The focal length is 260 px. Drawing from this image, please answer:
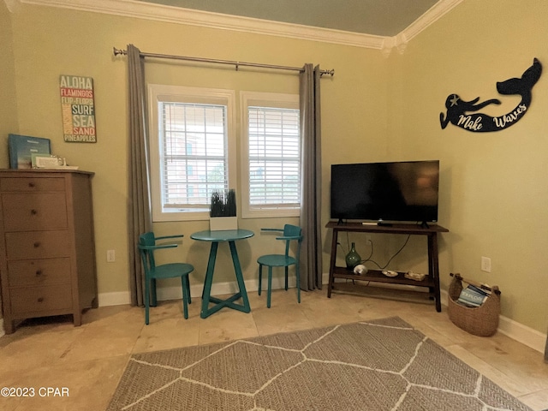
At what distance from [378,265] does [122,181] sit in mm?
2992

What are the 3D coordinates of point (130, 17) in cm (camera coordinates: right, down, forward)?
(-135, -177, 246)

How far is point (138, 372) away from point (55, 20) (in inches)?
118

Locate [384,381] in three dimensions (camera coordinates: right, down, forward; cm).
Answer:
(66, 104, 154)

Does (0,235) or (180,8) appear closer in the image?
(0,235)

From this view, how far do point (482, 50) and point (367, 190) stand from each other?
1.45 m

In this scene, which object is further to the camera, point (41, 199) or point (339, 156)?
point (339, 156)

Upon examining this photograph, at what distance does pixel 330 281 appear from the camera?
272 cm

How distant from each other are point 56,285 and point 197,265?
1163 millimetres

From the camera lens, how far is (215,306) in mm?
2465

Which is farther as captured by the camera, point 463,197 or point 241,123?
point 241,123

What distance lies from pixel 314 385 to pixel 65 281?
209 cm

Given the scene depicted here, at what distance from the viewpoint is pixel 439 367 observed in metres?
1.65

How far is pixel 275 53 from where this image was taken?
9.23 ft

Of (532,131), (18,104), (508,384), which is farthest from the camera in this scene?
(18,104)

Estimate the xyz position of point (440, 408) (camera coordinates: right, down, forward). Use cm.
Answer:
(87, 106, 136)

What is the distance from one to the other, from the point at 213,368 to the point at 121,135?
221cm

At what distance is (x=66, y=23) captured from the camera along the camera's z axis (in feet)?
7.71

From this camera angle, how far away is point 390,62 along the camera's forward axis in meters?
3.10

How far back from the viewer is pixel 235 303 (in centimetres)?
259

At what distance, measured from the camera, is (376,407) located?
136cm

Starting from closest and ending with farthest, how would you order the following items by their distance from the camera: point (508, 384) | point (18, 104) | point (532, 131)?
point (508, 384), point (532, 131), point (18, 104)

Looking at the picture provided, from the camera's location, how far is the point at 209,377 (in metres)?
1.59
